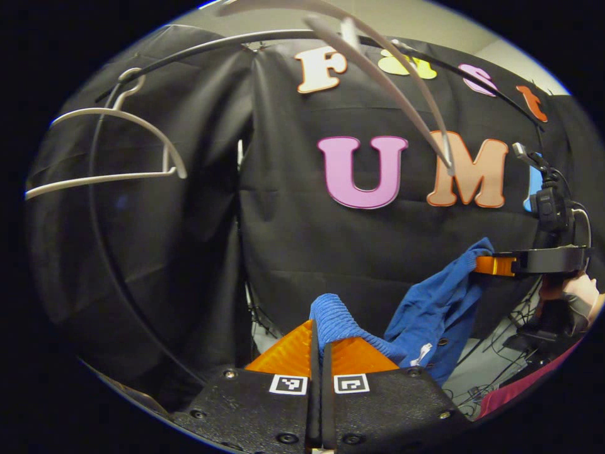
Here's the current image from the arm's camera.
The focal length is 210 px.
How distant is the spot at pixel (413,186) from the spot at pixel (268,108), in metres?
The Euclidean distance from the spot at pixel (268,108) to the spot at pixel (413,186) measures 0.694 metres.

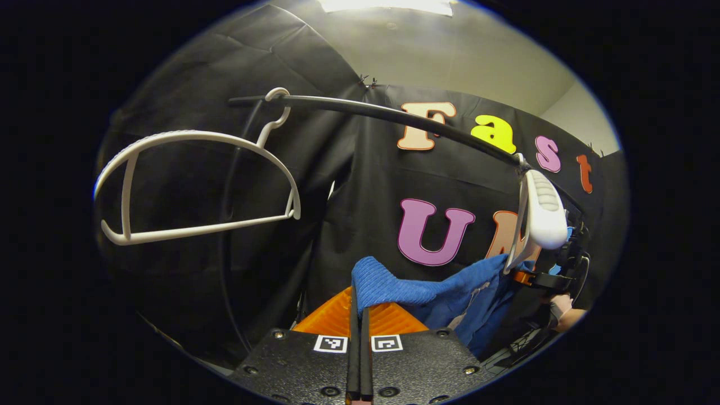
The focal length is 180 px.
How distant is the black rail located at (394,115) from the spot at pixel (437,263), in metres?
The Euclidean distance from the spot at pixel (437,263) to the black rail located at (394,115) measures 0.671 metres.

